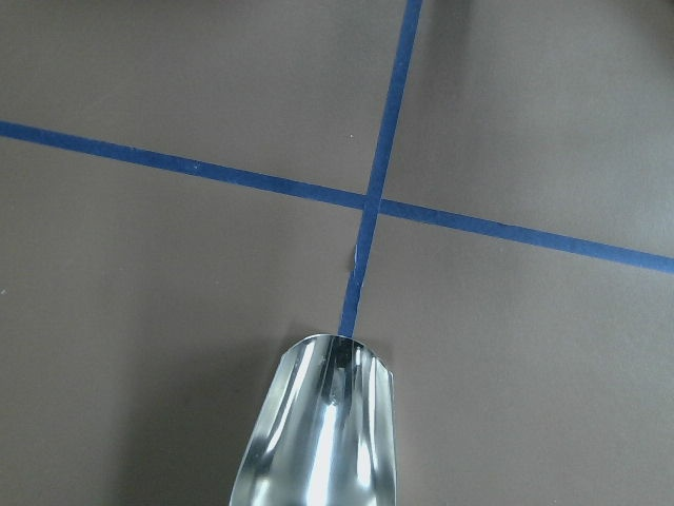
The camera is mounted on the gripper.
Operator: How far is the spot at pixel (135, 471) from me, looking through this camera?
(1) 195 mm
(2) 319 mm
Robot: (2)
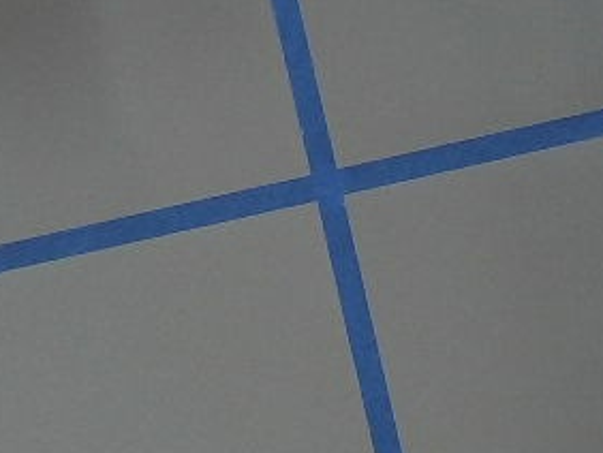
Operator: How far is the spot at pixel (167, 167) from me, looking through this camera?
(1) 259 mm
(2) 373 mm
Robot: (2)
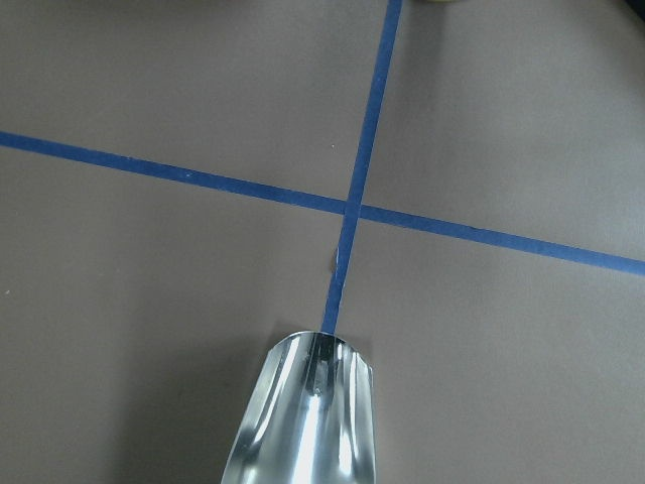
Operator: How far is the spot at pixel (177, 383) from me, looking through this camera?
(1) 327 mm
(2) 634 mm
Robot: (1)
